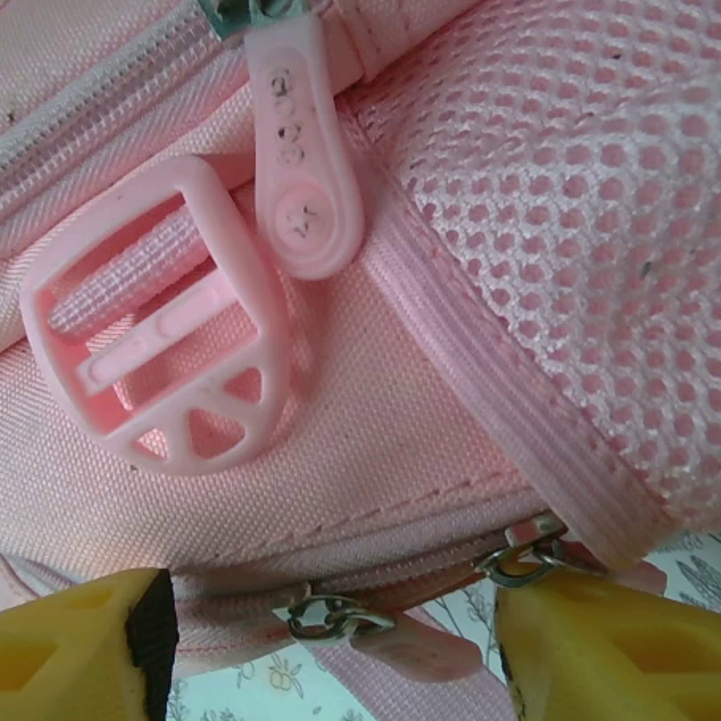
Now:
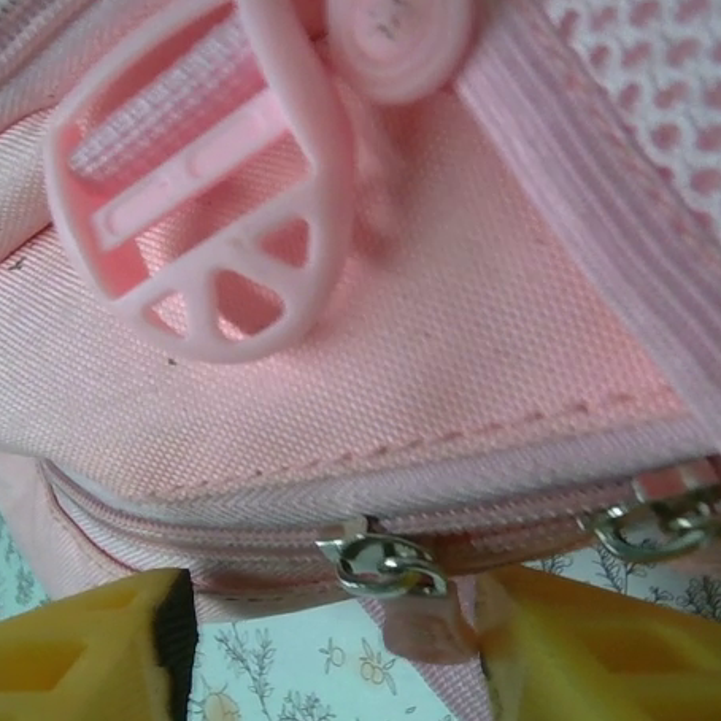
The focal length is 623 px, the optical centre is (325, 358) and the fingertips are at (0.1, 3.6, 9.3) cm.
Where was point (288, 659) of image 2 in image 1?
[201, 680]
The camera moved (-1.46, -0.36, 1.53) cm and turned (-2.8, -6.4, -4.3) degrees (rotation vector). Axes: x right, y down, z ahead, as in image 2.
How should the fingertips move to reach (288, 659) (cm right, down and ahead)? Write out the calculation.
Match in image 1: (201, 680)
Lens distortion: small
Corrected for the turn = (201, 680) rotated by (2.8, 6.4, 4.3) degrees = (252, 630)
Disparity in x = 252 - 288 = -36 px
Pixels from centre = 252 - 325 = -73 px
Depth = (focal length * move right - pixels from centre * move ahead) / disparity = (623 * (-1.46) - (-73) * 1.53) / (-36) = (-909.58 - (-111.69)) / (-36) = -797.89 / (-36) = 22.2 cm
Right of the camera = (x - centre x) * depth / focal length = (288 - 325) * 22.2 / 623 = -1.3 cm
Down from the camera = (y - centre y) * depth / focal length = (659 - 358) * 22.2 / 623 = 10.7 cm
From the fingertips = (right, down, depth) - fingertips = (-1.3, 10.7, 22.2) - (0.1, 3.6, 9.3) = (-1.4, 7.1, 12.9) cm
Between the fingers? no
